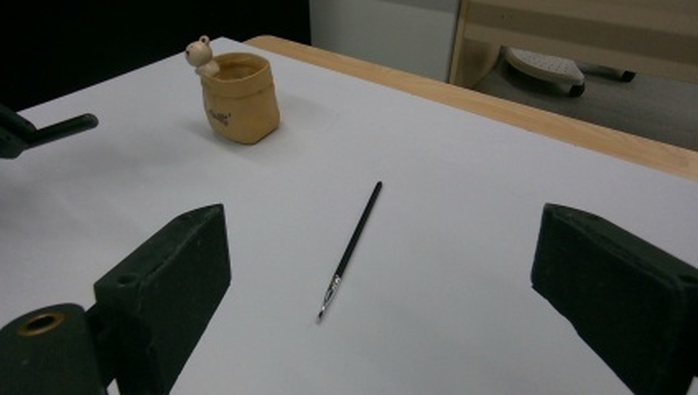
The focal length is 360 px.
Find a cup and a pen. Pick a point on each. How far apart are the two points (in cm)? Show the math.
Cup: pixel (241, 106), depth ≈ 36.8 cm
Pen: pixel (335, 282), depth ≈ 26.3 cm
Difference in the image plane ≈ 18.6 cm
Depth difference = 36.8 - 26.3 = 10.5 cm
Straight-line distance = √(difference in the image plane² + depth difference²) = √(18.6² + 10.5²) = 21.4 cm
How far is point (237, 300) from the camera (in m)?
0.257
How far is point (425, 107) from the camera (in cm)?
45.0
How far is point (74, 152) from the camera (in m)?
0.403
